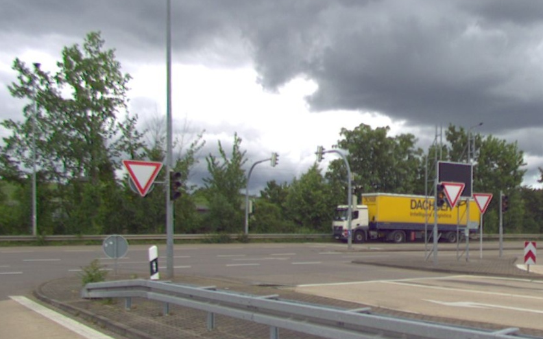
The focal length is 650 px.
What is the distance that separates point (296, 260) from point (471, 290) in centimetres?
1527

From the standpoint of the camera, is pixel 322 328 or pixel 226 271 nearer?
pixel 322 328

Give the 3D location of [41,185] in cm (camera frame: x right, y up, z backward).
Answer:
(-1566, -125, -4933)

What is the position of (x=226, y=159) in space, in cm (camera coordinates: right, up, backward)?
(-348, 71, -5504)

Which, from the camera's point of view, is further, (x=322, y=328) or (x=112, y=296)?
(x=112, y=296)

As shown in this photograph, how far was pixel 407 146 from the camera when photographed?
59131 millimetres

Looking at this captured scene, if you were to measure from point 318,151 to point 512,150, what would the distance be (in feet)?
95.6

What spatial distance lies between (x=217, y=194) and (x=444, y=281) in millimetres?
34469

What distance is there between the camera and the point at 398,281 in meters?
20.2

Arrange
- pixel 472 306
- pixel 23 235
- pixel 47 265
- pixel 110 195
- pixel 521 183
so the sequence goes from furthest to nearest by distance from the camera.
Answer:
pixel 521 183 → pixel 110 195 → pixel 23 235 → pixel 47 265 → pixel 472 306

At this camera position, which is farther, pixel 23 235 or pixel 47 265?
pixel 23 235

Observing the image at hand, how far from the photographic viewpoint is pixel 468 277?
21.4 m

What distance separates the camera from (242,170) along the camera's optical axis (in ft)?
181

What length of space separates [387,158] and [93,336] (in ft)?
162

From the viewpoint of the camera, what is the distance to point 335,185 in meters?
56.7

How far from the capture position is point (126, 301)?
12.7m

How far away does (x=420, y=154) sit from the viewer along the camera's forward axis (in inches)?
2380

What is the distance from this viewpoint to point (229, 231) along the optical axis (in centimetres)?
5246

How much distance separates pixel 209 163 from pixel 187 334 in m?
44.5

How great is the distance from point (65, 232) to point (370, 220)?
22881 millimetres

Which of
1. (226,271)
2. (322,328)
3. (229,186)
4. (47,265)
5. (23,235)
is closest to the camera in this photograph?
(322,328)

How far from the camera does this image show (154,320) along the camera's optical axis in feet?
36.1

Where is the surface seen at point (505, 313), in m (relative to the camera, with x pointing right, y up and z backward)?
(4.37, -2.61, -11.48)
